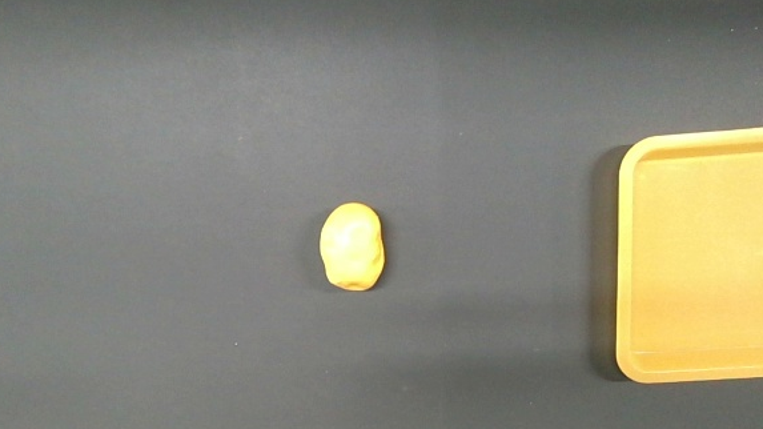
- Not the length, the width: how wide is the potato located at 353,248? Round it. Tell me briefly.
- Maybe 7 centimetres.
- Please tell me the depth of the tray located at 698,256 as seen from the camera. Round it. Tell me briefly.
- Roughly 56 centimetres from the viewpoint.
- In this picture, how far from the camera is the potato located at 353,248? Round it. Answer in a sentence.
- I'd estimate 52 centimetres.
- Estimate how far the tray located at 698,256 lies from the potato located at 353,248 in the physical scene. Round it. Tell me briefly.
- ~38 centimetres
